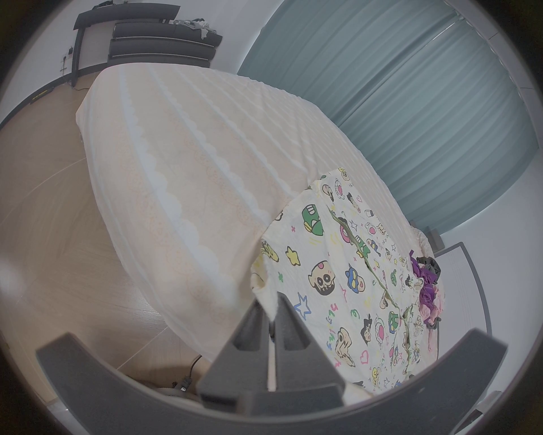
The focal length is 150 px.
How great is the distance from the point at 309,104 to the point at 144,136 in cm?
117.9

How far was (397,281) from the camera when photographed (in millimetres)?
306

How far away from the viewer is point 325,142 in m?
0.520

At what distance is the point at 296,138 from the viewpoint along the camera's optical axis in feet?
1.155

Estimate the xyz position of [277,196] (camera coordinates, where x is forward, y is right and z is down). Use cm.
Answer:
(19.9, 0.8, -2.9)

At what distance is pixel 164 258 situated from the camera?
103 mm

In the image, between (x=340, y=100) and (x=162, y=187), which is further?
(x=340, y=100)

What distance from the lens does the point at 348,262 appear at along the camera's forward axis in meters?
0.212

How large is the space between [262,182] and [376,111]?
1620mm

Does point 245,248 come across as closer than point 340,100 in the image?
Yes

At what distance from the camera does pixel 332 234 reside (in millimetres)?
217

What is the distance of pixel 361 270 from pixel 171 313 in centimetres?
27.7

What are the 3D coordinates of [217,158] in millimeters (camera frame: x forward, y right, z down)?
(171, -67, -75)

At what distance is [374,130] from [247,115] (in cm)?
148.5

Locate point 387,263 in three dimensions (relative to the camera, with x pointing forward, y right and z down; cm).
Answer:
(31.1, 30.2, 11.9)

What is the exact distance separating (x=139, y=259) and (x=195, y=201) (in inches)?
3.09

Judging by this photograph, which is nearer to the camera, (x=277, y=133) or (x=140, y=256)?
(x=140, y=256)

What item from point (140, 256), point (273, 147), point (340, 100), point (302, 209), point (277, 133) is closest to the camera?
point (140, 256)

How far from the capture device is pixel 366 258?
0.249 m

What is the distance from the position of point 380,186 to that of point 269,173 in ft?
3.212

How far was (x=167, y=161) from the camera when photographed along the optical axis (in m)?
0.131

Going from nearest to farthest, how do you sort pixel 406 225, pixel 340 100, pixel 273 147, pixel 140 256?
pixel 140 256 < pixel 273 147 < pixel 406 225 < pixel 340 100

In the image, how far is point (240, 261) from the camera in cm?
12.8
